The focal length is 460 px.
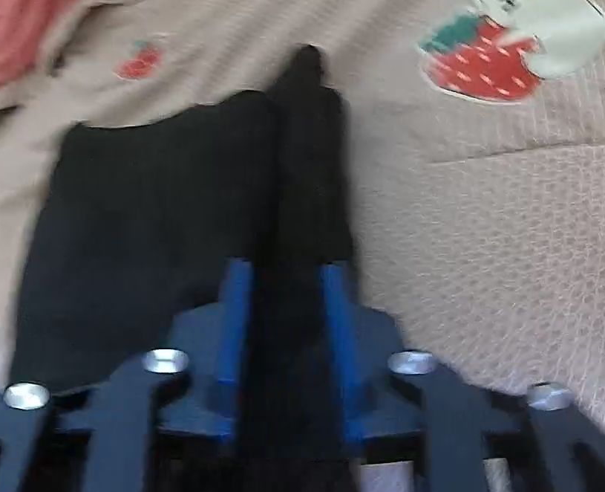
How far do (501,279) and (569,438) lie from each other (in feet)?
0.33

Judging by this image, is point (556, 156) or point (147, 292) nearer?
point (556, 156)

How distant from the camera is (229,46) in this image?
11.77 inches

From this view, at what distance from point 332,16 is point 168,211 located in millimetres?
159

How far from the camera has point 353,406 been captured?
0.07 meters

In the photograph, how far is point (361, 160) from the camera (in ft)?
0.69

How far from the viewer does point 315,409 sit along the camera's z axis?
142 millimetres

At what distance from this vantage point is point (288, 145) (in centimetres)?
18.2

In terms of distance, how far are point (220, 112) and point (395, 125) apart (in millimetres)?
82

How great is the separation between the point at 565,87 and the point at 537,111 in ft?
0.06

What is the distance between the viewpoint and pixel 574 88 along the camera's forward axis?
157mm

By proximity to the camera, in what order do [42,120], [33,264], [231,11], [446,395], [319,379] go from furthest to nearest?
[42,120], [231,11], [33,264], [319,379], [446,395]

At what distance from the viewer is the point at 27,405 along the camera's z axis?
6.4cm

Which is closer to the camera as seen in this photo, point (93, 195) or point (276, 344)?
point (276, 344)

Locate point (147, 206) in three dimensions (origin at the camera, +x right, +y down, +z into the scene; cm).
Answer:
(-7.3, -1.7, 20.5)

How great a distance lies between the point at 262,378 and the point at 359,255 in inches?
2.80

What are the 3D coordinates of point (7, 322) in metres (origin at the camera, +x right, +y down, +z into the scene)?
(-0.250, 0.078, 0.330)

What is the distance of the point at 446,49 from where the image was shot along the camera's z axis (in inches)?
7.91

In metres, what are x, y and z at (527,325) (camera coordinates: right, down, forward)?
(0.077, 0.030, 0.144)

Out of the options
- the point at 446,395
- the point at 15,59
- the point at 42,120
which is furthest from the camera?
the point at 15,59

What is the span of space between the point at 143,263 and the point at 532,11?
216 mm

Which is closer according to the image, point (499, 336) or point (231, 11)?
point (499, 336)

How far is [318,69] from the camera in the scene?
0.658 ft
